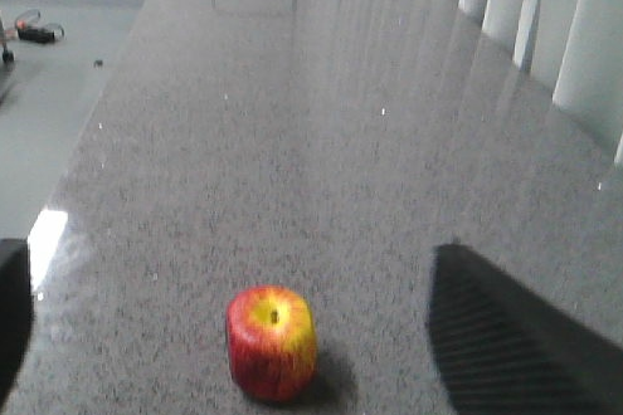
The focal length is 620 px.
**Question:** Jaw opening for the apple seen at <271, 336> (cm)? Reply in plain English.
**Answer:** Something like 6.2 cm.

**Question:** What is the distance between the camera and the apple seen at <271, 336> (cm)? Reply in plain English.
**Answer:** Depth: 42.3 cm.

